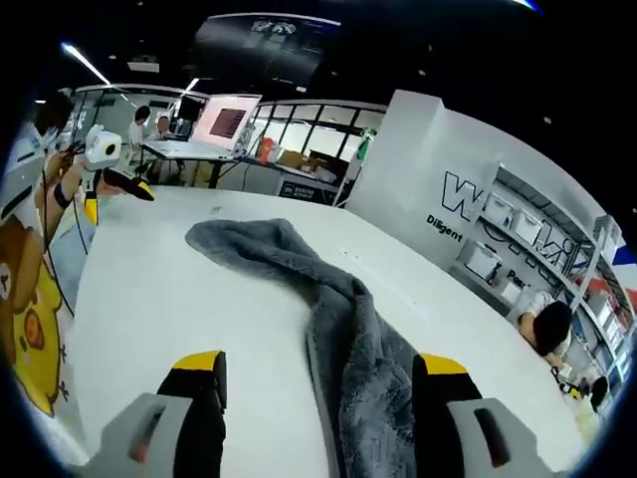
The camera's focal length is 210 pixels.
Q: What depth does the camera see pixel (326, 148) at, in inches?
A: Looks like 151 inches.
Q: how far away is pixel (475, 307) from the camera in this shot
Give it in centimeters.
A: It's 63 centimeters away.
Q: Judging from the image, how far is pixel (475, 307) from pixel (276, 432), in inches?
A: Approximately 32 inches.
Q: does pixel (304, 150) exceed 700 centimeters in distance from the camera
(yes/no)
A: No.
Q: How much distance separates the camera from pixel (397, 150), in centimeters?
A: About 237 centimeters.
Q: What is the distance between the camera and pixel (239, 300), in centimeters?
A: Looks like 27 centimeters.
